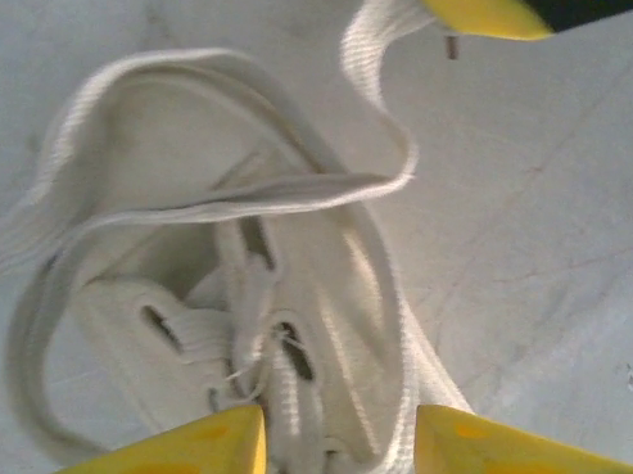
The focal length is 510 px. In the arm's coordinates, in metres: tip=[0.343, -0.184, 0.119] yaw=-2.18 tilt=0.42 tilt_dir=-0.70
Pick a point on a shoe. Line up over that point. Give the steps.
Shoe: pixel (207, 240)
Spot straight below the gripper: (333, 378)
Gap right in the picture ≈ -0.033 m
Gap up in the picture ≈ 0.034 m
Picture right, in the arm's axes = (cos(yaw), sin(yaw)) = (cos(-2.18), sin(-2.18)) = (-0.572, -0.820)
Picture up, in the arm's axes = (-sin(yaw), cos(yaw)) = (0.820, -0.572)
Move = gap right × picture right + gap up × picture up = -0.033 × (-0.572, -0.820) + 0.034 × (0.820, -0.572) = (0.047, 0.008) m
New position = tip + move = (0.343, -0.184) + (0.047, 0.008) = (0.390, -0.176) m
Distance to move = √(0.047² + 0.008²) = 0.048 m
Already lined up (within 0.02 m)? 0.048 ≥ 0.02, so no
